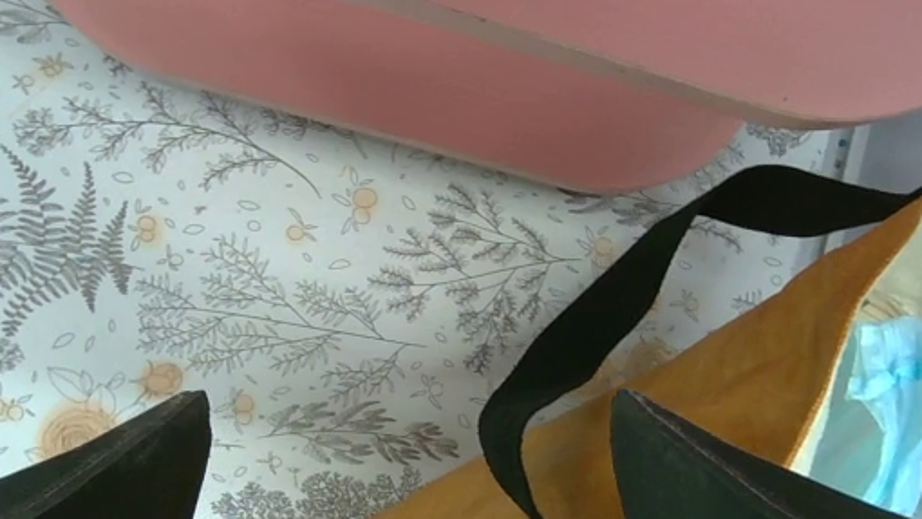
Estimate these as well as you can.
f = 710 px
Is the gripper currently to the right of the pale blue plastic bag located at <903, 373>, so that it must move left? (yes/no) no
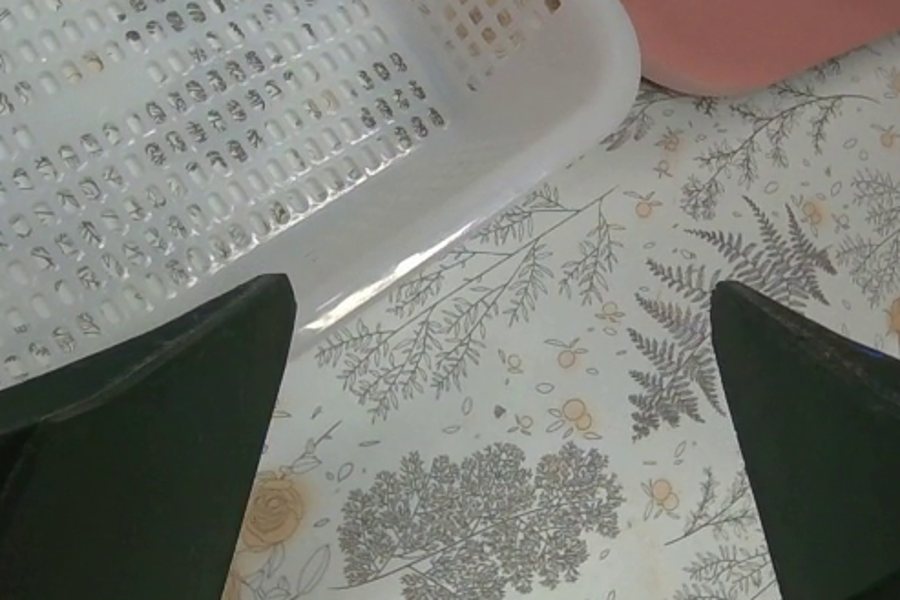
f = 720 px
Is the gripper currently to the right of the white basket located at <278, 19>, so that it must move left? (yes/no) yes
